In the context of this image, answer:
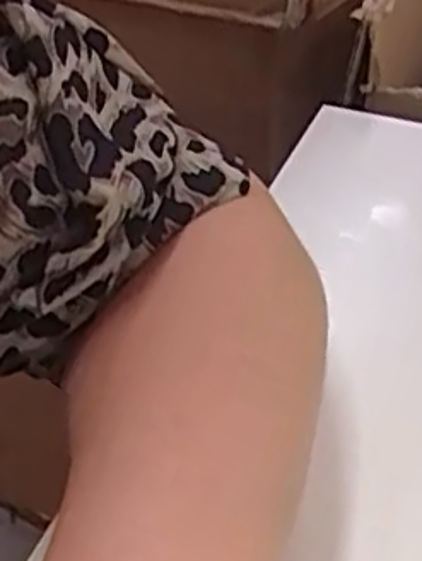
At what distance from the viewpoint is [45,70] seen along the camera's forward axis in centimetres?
28.9

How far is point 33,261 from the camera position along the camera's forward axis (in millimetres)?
295

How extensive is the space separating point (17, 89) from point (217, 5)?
1.334ft

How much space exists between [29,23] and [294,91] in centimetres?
39.6

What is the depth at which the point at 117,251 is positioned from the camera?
11.86 inches

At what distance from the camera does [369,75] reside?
0.608 metres

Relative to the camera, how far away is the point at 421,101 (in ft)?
1.935

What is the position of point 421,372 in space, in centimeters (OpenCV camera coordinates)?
(10.4, 4.6, 48.5)

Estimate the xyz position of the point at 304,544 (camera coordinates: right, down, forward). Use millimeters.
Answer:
(30, 85, 316)

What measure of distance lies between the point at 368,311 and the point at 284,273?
18.4 cm

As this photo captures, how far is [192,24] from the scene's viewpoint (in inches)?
27.20

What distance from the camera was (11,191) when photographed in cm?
28.6

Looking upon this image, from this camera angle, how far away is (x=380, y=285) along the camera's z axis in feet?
1.655

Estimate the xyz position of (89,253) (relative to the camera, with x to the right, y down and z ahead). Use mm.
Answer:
(-36, -8, 293)

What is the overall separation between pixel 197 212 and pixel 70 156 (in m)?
0.050

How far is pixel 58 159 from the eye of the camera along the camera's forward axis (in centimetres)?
29.1

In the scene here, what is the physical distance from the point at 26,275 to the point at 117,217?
34mm
